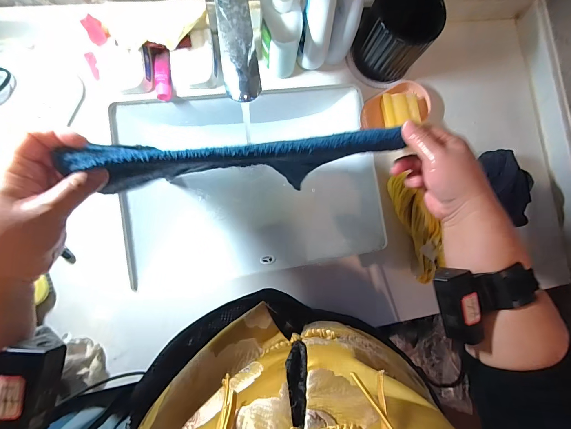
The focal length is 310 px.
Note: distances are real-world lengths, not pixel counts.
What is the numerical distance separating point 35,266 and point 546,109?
0.837m

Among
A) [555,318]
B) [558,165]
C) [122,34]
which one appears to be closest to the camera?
[555,318]

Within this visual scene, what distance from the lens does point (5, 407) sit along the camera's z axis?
0.231 meters

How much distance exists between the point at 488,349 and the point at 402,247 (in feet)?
0.949

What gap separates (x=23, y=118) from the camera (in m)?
0.513

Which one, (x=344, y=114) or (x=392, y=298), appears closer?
(x=392, y=298)

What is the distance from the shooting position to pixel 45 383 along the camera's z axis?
24.1 cm

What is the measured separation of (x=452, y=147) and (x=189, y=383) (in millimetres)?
353

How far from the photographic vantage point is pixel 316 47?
48.6cm

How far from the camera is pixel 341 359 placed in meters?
0.278

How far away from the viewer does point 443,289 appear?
282mm

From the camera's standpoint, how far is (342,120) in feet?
2.169

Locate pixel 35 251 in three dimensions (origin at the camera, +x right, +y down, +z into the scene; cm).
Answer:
(-19.3, 2.8, 26.0)

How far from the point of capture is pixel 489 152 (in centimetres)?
56.3

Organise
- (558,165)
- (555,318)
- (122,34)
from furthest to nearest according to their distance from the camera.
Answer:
(558,165) → (122,34) → (555,318)

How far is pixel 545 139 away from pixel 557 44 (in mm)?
180

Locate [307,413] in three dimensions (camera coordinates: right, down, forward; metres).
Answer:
(0.017, 0.138, 0.220)

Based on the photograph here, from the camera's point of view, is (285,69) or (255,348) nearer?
(255,348)

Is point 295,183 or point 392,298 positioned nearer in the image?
point 392,298

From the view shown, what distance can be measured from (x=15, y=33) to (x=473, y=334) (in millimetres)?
766

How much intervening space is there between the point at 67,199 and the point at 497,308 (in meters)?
0.391

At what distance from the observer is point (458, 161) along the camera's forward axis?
0.966 ft

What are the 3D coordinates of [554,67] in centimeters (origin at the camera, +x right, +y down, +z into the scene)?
(53.0, -28.9, 56.4)
